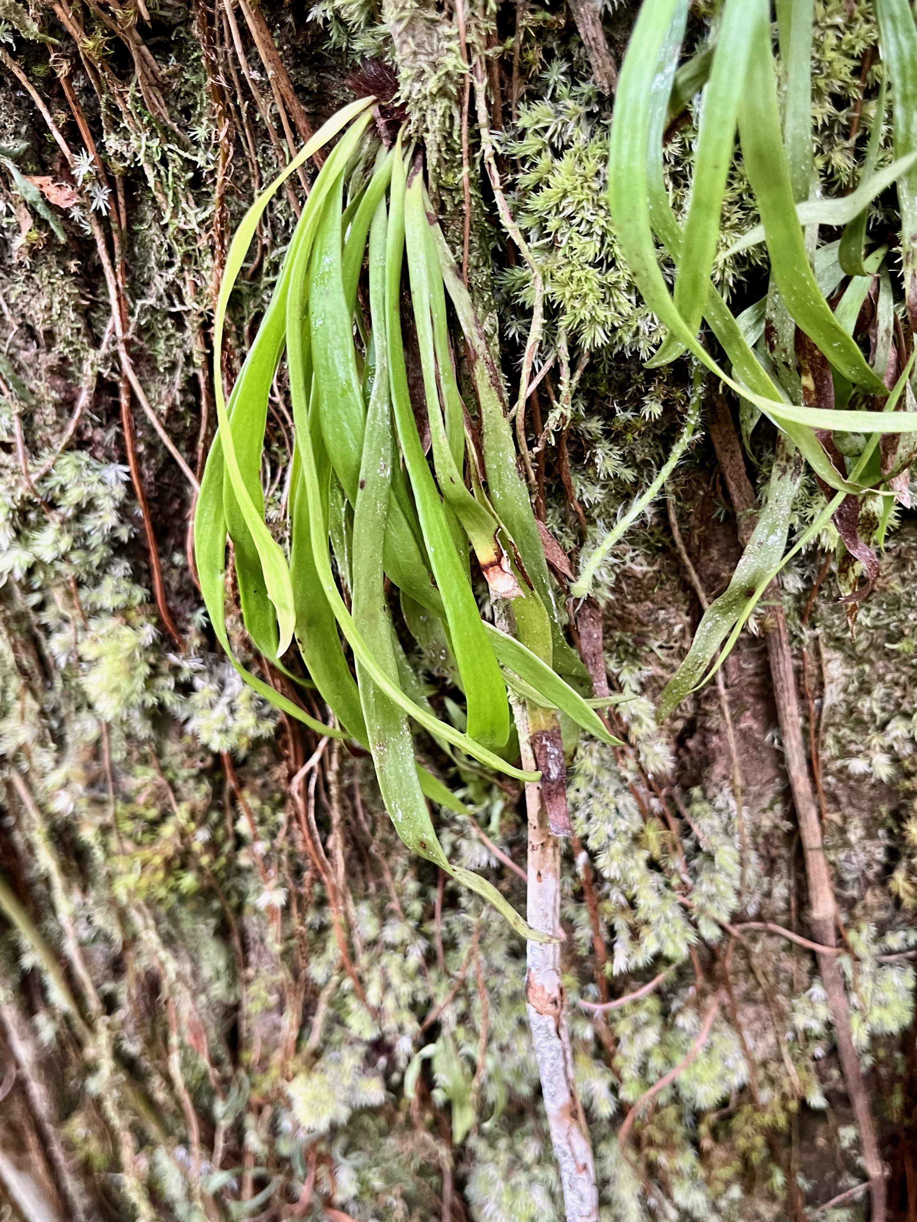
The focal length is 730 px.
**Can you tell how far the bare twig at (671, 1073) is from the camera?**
~0.241 m.

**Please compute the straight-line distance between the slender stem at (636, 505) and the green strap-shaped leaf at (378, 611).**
~0.071 m.

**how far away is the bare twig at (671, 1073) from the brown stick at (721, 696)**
~0.127 m.

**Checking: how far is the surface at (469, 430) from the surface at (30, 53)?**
~0.170 m.

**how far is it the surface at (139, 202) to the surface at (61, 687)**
~0.155 m.

